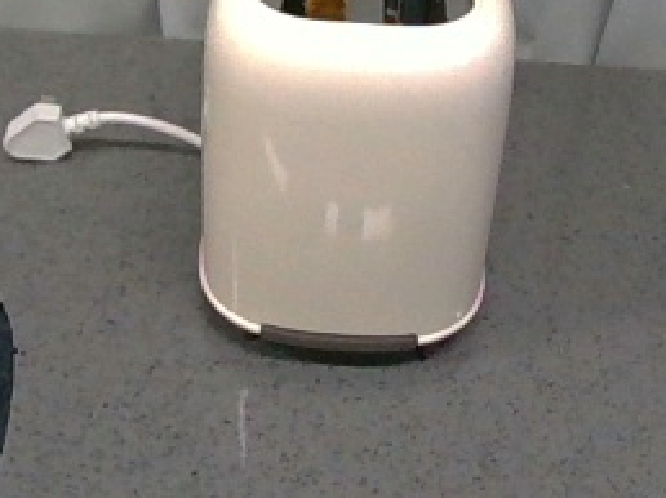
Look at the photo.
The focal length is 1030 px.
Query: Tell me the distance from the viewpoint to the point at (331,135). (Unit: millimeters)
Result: 402 millimeters.
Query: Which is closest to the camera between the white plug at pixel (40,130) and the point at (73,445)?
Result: Going with the point at (73,445).
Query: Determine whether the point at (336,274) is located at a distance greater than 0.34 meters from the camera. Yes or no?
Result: Yes.
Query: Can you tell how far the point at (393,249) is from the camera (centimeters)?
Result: About 43.6 centimeters.
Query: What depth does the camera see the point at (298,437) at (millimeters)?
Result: About 448 millimeters.
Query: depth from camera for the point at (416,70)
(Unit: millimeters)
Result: That's 387 millimeters.
